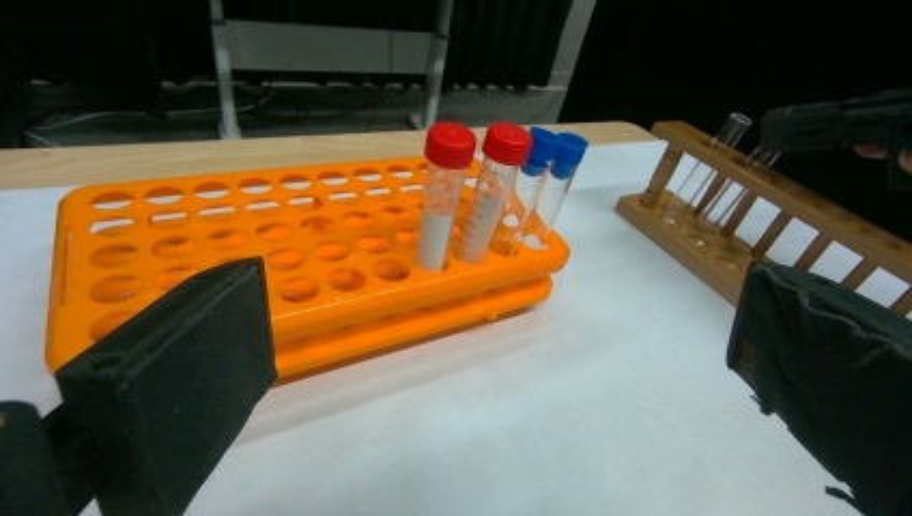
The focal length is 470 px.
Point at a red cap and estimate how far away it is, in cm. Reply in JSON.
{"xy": [448, 145], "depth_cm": 18.8}
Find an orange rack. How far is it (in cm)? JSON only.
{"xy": [328, 218], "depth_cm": 25.3}
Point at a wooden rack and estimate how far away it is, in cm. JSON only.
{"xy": [708, 248], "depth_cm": 37.4}
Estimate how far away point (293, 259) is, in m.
0.23
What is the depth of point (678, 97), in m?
1.23
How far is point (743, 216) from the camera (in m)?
0.38
